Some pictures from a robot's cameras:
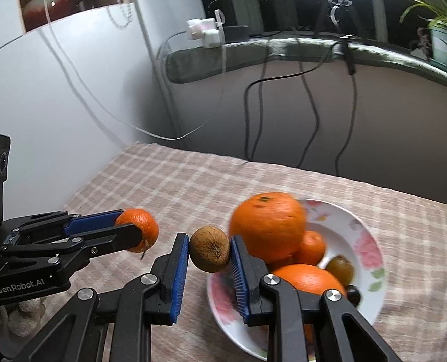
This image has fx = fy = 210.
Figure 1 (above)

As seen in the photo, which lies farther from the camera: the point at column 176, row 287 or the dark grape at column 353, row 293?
The dark grape at column 353, row 293.
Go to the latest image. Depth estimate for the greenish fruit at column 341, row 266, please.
Around 16 centimeters.
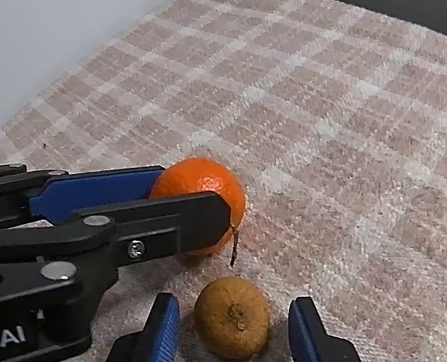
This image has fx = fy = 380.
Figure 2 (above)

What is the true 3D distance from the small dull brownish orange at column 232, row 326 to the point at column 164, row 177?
Around 6 centimeters.
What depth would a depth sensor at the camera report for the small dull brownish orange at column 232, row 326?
Around 11 centimeters.
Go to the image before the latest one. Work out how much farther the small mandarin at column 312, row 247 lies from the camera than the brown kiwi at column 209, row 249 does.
Around 7 centimeters.
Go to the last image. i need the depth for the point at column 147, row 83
Around 24 centimeters.
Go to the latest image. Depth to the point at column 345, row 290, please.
Around 13 centimeters.
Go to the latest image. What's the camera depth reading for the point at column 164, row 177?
Around 14 centimeters.
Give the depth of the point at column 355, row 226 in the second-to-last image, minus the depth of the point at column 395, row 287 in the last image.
7 centimeters.
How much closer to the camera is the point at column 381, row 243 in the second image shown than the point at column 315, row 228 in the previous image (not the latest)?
8 centimeters.
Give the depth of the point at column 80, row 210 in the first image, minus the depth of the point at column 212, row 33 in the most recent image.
8 centimeters.
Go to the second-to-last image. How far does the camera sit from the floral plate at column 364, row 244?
Around 18 centimeters.
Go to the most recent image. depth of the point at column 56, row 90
Around 27 centimeters.
